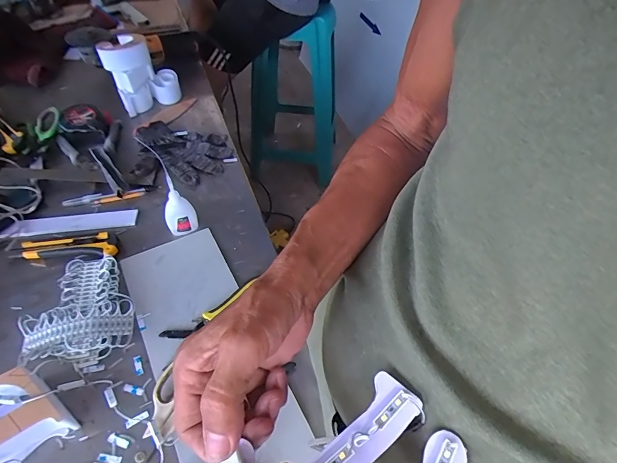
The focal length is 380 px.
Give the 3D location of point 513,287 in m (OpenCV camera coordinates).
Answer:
(0.112, 0.031, 0.208)

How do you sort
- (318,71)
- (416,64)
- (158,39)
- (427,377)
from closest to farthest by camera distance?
(427,377) → (416,64) → (158,39) → (318,71)

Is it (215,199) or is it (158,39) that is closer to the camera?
(215,199)

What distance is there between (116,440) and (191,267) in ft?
0.766

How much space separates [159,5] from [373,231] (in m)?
1.171

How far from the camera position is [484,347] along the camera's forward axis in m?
0.225

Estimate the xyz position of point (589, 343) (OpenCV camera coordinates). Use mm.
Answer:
(134, 54, 181)

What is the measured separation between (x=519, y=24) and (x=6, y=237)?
0.694m

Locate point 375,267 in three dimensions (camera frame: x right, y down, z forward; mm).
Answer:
(53, 29, 298)

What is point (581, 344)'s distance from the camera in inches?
7.31

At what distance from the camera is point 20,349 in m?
0.478

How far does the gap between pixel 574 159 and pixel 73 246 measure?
2.008 feet

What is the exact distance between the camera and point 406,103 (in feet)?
1.140

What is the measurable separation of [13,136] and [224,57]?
0.745m

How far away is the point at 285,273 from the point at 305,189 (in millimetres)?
1466

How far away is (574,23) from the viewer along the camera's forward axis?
157mm

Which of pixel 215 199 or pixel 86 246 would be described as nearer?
pixel 86 246

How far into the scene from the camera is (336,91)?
1810mm

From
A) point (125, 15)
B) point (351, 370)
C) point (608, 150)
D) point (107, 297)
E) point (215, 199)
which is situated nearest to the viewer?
point (608, 150)

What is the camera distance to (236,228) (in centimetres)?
61.1

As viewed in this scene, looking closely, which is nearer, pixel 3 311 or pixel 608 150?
pixel 608 150

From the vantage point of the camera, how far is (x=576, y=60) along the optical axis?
0.155 metres

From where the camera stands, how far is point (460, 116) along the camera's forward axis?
0.748 ft
